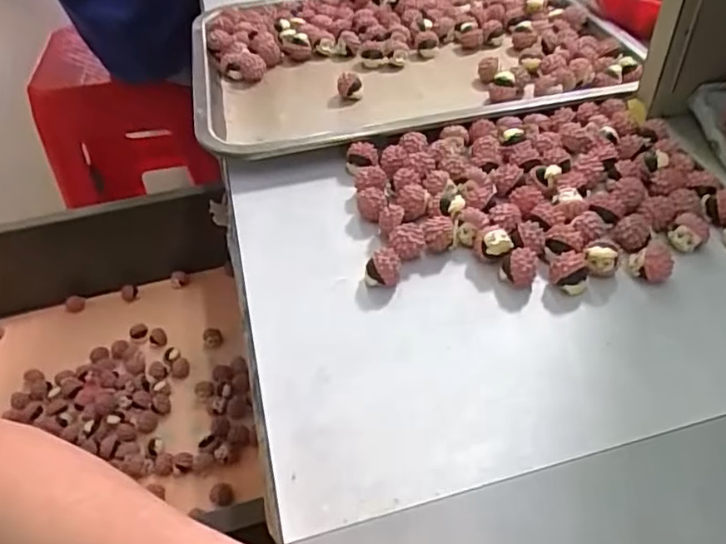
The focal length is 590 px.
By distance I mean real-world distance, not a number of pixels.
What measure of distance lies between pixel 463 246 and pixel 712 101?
20.5 cm

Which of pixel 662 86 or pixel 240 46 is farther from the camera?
pixel 240 46

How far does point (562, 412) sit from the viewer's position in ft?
0.865

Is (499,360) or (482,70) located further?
(482,70)

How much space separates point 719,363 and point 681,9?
223 mm

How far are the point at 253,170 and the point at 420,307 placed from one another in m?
0.172

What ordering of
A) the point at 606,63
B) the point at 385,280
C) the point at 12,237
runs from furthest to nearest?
the point at 12,237, the point at 606,63, the point at 385,280

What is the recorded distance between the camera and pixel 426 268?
0.335m

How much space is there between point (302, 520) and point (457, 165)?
0.752ft

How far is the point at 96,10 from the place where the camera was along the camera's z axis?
100.4cm

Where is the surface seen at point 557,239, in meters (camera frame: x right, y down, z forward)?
(0.108, -0.018, 0.324)

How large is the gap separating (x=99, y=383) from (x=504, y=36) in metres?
0.544

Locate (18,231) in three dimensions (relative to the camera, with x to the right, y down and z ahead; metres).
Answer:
(-0.394, -0.046, 0.694)

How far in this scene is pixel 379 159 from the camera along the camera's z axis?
38.9 centimetres

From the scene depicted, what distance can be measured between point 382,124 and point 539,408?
0.754 feet

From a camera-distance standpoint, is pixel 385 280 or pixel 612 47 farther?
pixel 612 47

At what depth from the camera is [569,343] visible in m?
0.290

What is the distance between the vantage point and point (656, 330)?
292mm

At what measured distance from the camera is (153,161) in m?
1.663

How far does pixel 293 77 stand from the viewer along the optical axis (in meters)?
0.513

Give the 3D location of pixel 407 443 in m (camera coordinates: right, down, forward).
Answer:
(0.020, 0.075, 0.261)

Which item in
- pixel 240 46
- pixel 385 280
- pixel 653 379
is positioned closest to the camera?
pixel 653 379

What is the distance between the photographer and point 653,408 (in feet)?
0.860
